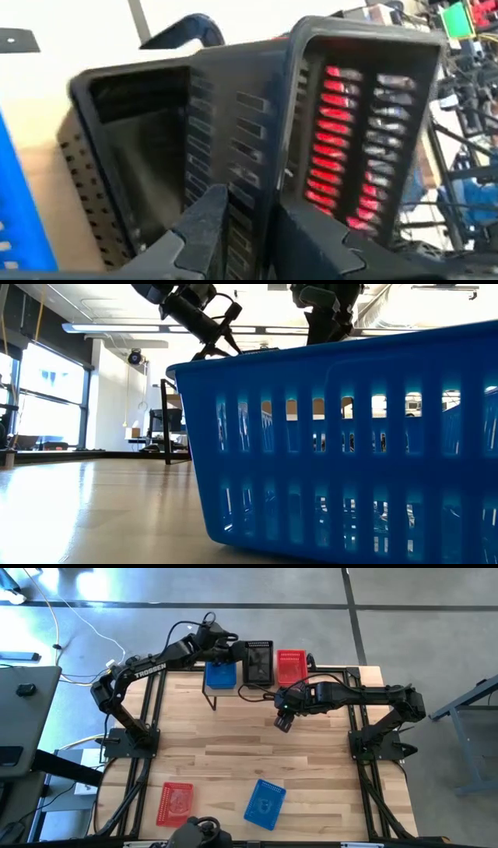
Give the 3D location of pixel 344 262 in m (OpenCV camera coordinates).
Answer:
(0.017, 0.021, 0.063)

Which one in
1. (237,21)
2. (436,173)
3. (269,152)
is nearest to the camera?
(269,152)

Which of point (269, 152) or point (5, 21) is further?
point (5, 21)

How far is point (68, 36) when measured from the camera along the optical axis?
121.9 centimetres

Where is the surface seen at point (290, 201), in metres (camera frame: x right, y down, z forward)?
(0.010, 0.016, 0.092)

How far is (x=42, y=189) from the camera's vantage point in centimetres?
16.4

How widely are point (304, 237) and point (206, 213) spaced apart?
23 mm

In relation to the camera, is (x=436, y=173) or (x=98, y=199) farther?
(x=436, y=173)

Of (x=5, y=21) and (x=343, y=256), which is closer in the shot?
(x=343, y=256)

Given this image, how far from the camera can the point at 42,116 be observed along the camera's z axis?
172 millimetres

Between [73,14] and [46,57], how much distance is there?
1.27 meters

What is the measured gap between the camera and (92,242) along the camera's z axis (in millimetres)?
178

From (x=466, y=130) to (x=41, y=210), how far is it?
8.421 ft

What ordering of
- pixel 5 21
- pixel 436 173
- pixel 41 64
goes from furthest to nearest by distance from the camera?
pixel 436 173
pixel 5 21
pixel 41 64

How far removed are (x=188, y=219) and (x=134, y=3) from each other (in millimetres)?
1593

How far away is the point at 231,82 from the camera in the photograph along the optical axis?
0.10 m

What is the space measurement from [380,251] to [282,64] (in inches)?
1.77

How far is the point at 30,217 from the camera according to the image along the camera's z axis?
10.3 cm

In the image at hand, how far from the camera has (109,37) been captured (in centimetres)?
135.6

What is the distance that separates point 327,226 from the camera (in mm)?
78

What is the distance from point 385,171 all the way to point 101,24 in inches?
55.97

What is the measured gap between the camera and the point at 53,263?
106mm

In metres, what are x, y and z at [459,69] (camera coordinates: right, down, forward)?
(0.884, -0.298, 1.563)
